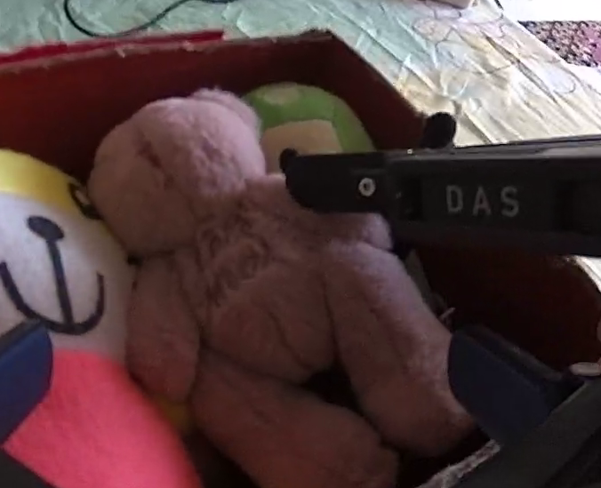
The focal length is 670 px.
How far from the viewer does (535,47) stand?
2.092 ft

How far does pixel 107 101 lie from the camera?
0.244 m

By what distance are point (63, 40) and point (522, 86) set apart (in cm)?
38.5

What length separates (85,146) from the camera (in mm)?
248

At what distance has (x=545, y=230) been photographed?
0.130 m

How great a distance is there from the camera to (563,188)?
126 mm

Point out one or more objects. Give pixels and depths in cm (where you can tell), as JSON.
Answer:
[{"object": "red cardboard box", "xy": [147, 85]}, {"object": "yellow tiger", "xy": [5, 236]}, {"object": "pink bear", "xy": [255, 280]}, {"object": "green plush", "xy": [308, 121], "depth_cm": 25.7}]

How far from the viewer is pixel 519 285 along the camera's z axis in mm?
251

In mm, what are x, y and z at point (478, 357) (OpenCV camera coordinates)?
(35, 23, 128)

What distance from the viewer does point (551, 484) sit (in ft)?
0.242

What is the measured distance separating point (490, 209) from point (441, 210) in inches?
0.54

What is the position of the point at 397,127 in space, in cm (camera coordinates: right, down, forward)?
(4.1, -4.8, 27.5)

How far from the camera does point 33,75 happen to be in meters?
0.221
